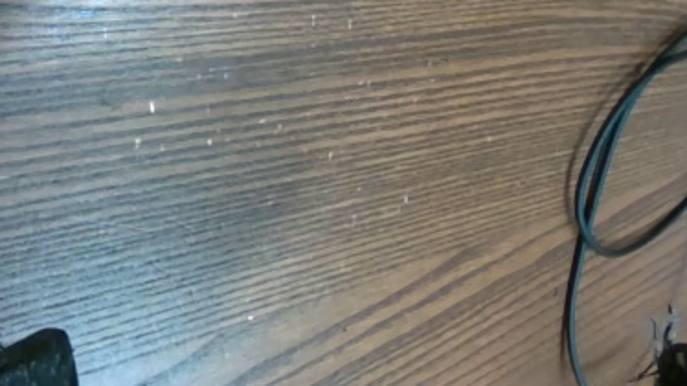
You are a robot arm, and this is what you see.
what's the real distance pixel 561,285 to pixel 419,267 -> The distance is about 3.7 inches.
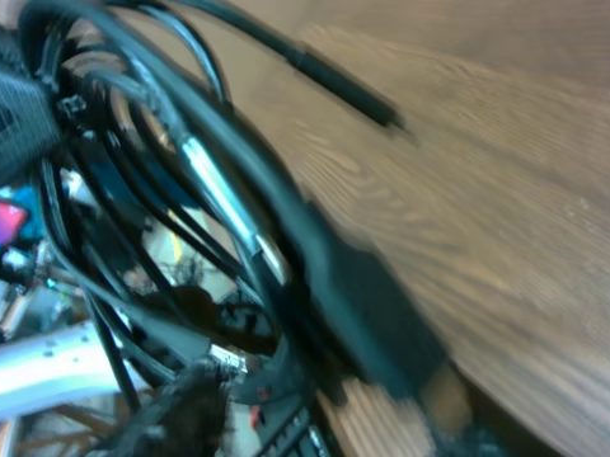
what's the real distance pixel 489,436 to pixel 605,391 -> The distance is about 9.5 inches.
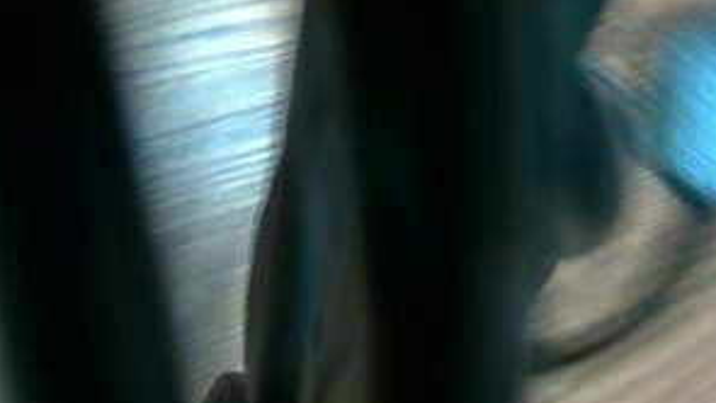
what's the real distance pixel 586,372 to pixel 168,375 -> The distance is about 6.3 inches.
